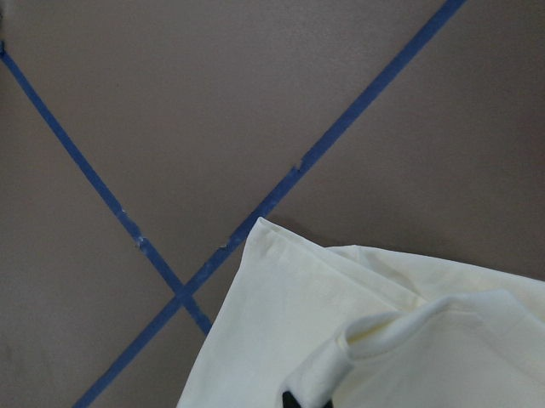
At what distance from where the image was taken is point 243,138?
0.304 m

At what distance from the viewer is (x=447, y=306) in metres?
0.198

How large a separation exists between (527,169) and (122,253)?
30.0 centimetres

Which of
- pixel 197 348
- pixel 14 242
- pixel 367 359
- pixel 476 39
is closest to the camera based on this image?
pixel 367 359

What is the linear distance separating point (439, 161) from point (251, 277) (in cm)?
14.8

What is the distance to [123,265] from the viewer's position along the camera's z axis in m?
0.328

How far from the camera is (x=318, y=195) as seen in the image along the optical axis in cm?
27.5

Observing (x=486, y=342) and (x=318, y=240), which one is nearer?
(x=486, y=342)

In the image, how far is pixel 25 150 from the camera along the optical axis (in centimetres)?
39.2

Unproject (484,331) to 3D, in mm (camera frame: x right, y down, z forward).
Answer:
(105, 65, 197)

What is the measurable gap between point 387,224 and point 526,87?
0.387 feet

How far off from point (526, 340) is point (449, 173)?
0.103 meters

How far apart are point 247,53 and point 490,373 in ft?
0.885

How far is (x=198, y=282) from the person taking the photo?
0.300 meters

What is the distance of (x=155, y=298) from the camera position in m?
0.312

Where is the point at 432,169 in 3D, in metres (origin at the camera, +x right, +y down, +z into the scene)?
(0.101, -0.021, 0.251)

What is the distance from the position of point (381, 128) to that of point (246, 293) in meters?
0.148

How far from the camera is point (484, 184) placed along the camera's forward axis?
0.783 feet

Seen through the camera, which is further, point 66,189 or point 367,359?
point 66,189

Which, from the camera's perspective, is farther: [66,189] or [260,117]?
[66,189]

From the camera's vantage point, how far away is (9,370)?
357mm

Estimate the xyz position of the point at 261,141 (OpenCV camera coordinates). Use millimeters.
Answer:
(-10, -46, 298)

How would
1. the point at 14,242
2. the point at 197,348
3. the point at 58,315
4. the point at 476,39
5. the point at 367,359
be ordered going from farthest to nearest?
the point at 14,242 → the point at 58,315 → the point at 197,348 → the point at 476,39 → the point at 367,359
